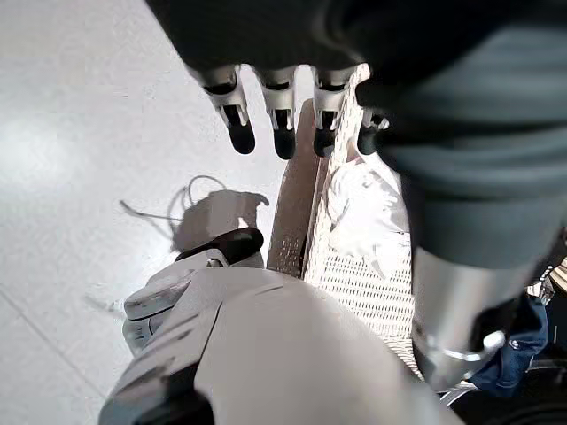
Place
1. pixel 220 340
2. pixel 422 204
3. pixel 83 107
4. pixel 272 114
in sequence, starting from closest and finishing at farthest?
pixel 422 204 < pixel 220 340 < pixel 272 114 < pixel 83 107

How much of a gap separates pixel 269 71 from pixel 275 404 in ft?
0.397

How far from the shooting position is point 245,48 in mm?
69

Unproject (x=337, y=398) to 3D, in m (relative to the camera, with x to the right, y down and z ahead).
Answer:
(0.012, 0.041, 0.067)

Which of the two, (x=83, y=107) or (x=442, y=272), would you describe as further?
(x=83, y=107)

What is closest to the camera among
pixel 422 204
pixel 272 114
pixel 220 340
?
pixel 422 204

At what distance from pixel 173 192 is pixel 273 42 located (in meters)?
0.638

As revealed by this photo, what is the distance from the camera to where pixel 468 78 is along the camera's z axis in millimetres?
45

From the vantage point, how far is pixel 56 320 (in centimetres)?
57.2

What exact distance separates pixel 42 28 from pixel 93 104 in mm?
164

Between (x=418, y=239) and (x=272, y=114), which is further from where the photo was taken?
(x=272, y=114)

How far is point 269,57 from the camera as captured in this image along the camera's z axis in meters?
0.069

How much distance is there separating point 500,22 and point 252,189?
2.283 ft

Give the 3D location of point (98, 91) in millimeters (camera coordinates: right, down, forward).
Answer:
(-401, -288, 585)

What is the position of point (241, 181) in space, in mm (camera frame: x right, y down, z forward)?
(-123, -121, 705)

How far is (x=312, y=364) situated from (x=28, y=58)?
0.790 metres

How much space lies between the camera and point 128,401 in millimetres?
76

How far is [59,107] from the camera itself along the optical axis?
1.847 feet

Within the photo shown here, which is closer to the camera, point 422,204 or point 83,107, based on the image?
point 422,204

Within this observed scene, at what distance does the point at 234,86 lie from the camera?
12.7cm

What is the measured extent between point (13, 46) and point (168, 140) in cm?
32.2

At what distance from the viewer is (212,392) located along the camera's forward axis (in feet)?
0.235

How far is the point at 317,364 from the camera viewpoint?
77 mm
